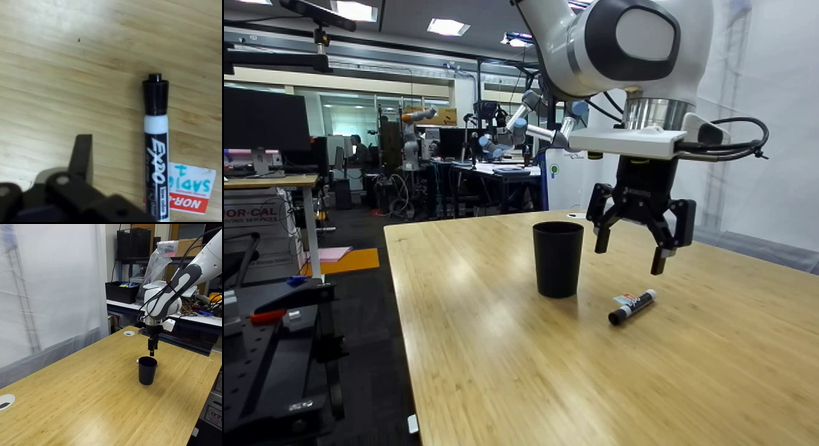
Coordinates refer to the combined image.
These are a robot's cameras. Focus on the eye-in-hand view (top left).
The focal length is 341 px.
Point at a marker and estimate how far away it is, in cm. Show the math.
Pixel: (156, 150)
Endpoints: (145, 149), (168, 149)
Size in the image = 168 - 145 = 23 px
True size ≈ 1.6 cm
Depth = focal length · true size / size in the image = 341 · 1.6 / 23 = 23.7 cm
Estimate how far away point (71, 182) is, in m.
0.112
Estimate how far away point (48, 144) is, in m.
0.250
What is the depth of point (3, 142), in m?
0.248
